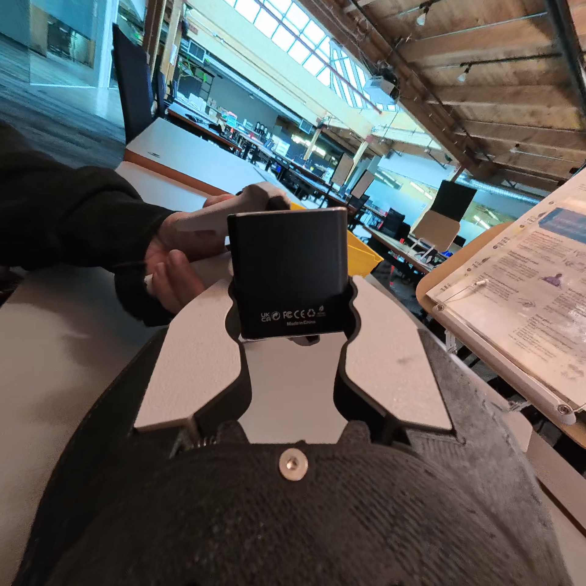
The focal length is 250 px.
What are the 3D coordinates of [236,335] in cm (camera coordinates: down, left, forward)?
(1.8, 2.3, 10.2)

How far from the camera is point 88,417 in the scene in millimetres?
62

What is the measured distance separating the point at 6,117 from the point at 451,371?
394.3 cm

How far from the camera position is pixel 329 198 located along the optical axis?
338.8 centimetres

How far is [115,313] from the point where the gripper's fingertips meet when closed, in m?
0.193

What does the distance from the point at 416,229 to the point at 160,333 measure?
7.624ft

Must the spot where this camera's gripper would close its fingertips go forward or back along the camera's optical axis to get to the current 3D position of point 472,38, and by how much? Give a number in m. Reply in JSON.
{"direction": "forward", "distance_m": 3.243}

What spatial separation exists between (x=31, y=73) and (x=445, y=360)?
613.8 centimetres

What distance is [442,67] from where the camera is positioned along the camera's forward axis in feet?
14.496

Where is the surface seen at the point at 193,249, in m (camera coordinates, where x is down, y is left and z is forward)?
(-0.035, 0.080, 0.198)

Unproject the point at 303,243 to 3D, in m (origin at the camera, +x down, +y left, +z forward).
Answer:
(-0.021, -0.004, 0.105)

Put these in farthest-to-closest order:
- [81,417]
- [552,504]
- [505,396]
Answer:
1. [505,396]
2. [552,504]
3. [81,417]

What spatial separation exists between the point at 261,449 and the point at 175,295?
0.156m

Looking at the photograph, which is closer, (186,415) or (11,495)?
(186,415)

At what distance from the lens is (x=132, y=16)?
463.6 cm

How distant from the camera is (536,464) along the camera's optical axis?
0.373 metres

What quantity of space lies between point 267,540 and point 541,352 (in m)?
0.473

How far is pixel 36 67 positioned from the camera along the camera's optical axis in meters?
3.652

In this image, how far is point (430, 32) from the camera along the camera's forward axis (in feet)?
12.741

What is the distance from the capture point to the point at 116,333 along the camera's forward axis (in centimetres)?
21.7

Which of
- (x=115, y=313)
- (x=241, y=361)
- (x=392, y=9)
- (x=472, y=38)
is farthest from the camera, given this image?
(x=392, y=9)

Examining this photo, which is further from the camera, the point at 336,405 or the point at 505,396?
the point at 505,396

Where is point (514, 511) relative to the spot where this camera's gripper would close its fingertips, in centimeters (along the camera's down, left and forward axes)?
(5.0, -4.2, -9.8)

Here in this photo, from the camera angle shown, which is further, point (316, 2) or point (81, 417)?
point (316, 2)

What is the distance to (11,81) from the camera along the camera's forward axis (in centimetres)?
326.3

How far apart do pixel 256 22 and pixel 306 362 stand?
22.804 ft

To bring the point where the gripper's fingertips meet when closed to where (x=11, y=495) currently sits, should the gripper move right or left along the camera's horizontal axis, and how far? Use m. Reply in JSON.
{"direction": "left", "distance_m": 0.138}
